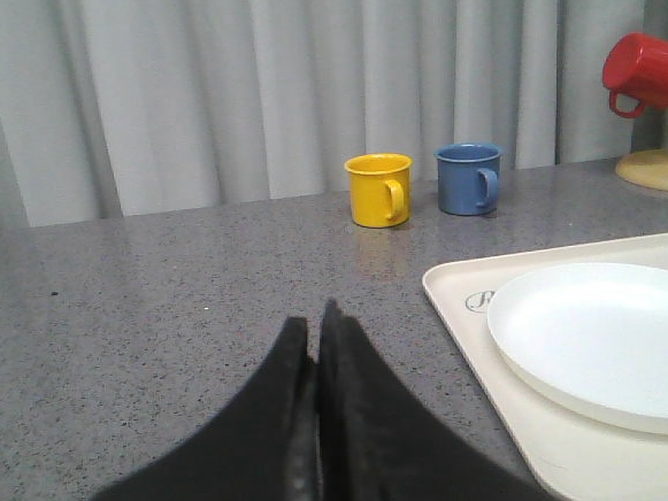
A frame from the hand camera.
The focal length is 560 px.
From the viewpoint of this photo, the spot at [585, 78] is 76.2 cm away.
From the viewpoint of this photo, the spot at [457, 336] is 41.0 cm away.
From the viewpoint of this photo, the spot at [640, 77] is 62.5 cm away.
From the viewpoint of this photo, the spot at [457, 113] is 75.5 cm away.
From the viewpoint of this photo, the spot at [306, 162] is 75.5 cm away.
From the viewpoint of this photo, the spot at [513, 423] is 33.0 cm away.
